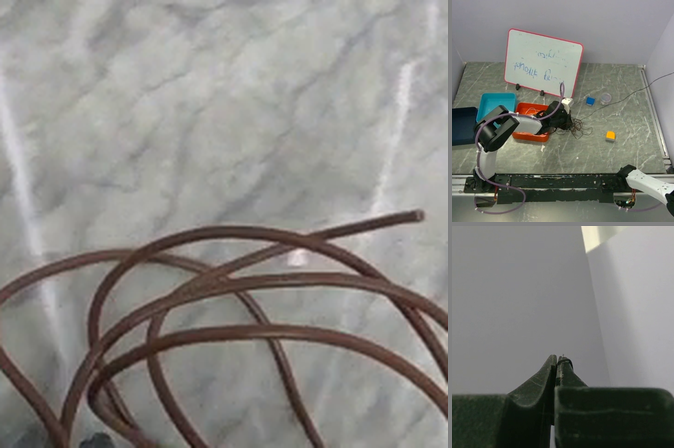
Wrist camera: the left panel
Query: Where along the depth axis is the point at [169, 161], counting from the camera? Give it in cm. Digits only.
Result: 16.6
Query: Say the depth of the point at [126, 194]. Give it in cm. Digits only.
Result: 16.1
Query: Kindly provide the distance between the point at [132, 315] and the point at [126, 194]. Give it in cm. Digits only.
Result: 2.1
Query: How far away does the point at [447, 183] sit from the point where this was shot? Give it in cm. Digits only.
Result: 19.7
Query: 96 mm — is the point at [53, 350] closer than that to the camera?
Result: No
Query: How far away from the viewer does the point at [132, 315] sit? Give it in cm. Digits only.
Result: 15.4
